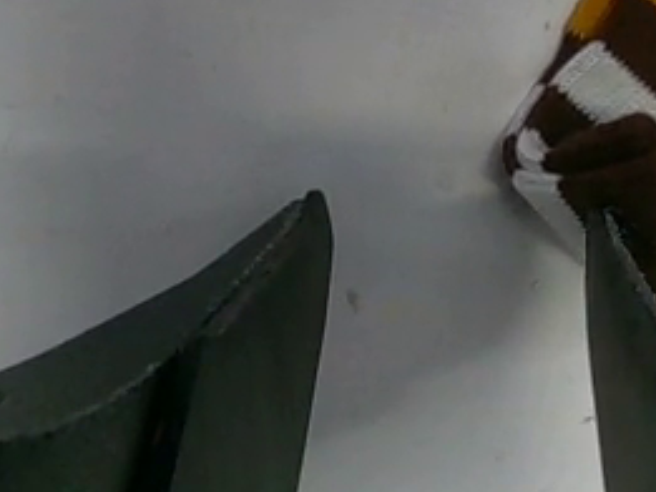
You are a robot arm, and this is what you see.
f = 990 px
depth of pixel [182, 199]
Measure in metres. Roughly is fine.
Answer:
Roughly 0.15m from the viewpoint.
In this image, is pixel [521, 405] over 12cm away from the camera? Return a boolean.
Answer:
true
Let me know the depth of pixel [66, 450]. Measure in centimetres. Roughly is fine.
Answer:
Looks like 7cm.
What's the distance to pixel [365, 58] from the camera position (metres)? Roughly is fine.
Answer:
Pixel [365, 58] sits about 0.15m away.
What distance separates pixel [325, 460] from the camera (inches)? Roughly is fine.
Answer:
Close to 7in.
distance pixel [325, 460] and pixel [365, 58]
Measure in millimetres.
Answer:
It comes to 68mm.
